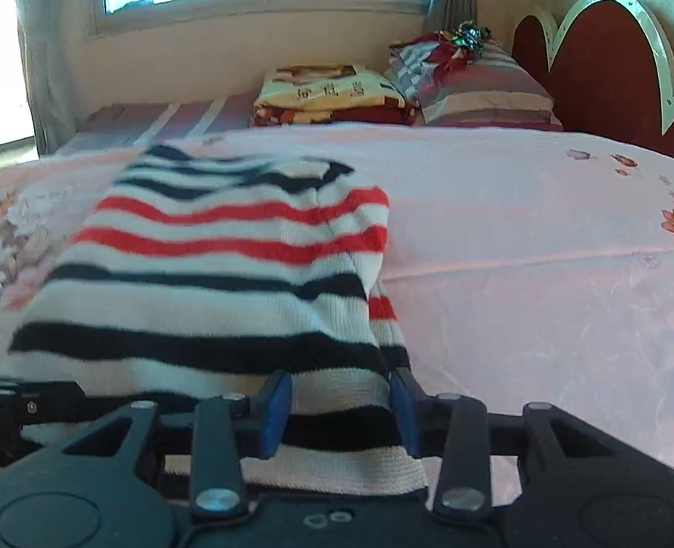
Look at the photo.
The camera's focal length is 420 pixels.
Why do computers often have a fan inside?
A fan moves air over the hot components so they don't overheat.
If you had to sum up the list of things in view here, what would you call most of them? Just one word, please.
Fabrics
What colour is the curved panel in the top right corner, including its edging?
The panel is dark red with a pale edging.
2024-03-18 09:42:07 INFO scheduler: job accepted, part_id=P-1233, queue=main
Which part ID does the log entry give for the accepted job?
The log entry gives the part ID P-1233.
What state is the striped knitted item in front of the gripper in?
Folded and lying flat
Looking at this photo, what's the depth of the spot at (556, 76)? Answer in a sentence.
Measured from the camera, the spot at (556, 76) is 130.8cm away.
